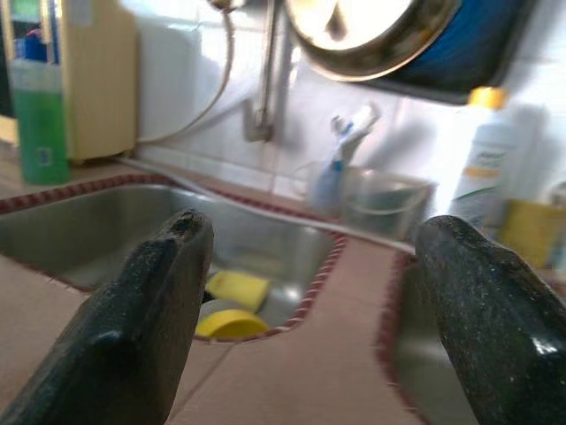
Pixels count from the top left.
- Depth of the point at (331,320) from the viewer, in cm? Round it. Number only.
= 32
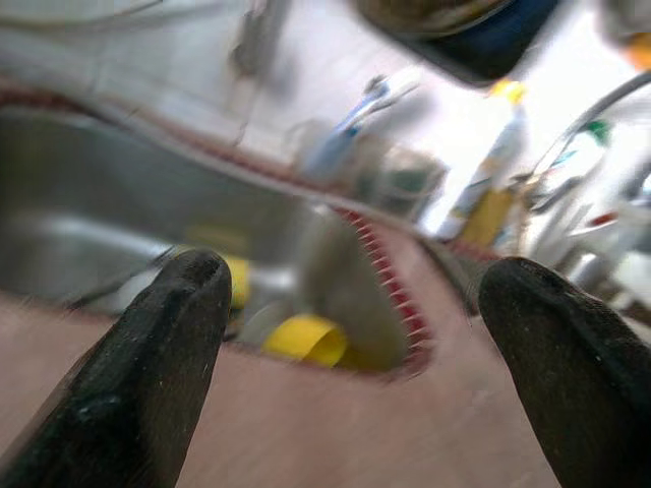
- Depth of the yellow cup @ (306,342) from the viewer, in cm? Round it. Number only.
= 36
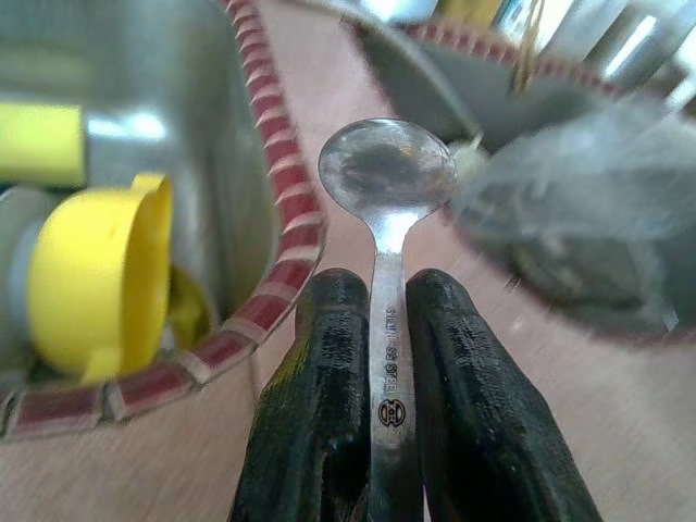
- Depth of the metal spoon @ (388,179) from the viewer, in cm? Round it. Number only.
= 13
